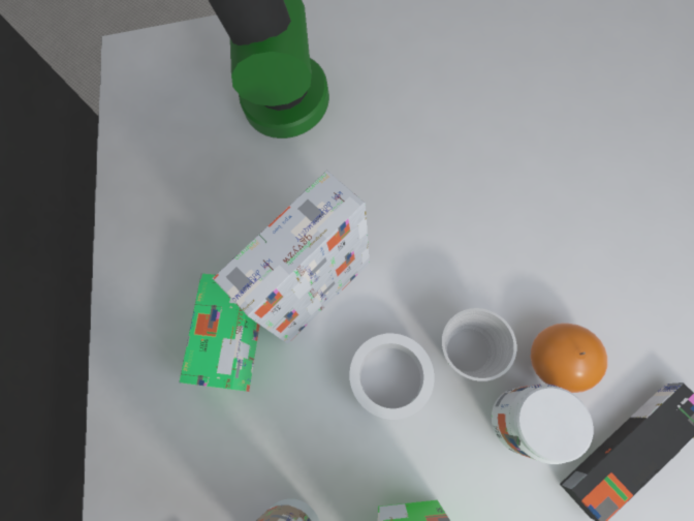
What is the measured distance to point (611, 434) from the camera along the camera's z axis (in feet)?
1.892

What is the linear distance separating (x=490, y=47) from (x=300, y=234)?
0.502 metres

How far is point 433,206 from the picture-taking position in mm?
679

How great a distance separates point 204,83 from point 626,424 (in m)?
0.769

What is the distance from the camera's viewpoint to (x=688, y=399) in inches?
21.70

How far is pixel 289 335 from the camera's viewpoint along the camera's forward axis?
23.89 inches

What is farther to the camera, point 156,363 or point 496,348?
point 156,363

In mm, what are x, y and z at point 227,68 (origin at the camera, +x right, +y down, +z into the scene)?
(-199, -319, 776)

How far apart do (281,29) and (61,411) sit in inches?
27.56

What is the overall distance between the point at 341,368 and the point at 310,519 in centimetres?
17.8

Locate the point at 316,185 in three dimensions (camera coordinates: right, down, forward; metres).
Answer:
(-0.031, -0.076, 0.475)

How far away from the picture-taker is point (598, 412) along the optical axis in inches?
23.07

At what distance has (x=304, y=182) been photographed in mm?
704

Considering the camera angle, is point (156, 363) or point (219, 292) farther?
point (156, 363)

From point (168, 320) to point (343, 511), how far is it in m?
0.339

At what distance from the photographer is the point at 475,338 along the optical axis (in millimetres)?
617

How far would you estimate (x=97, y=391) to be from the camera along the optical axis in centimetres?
63.1

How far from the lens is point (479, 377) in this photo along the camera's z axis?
0.537 meters

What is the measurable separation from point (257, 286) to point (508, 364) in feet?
0.961

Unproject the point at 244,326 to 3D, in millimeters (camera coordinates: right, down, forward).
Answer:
(-126, 80, 572)

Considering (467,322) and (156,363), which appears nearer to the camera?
(467,322)
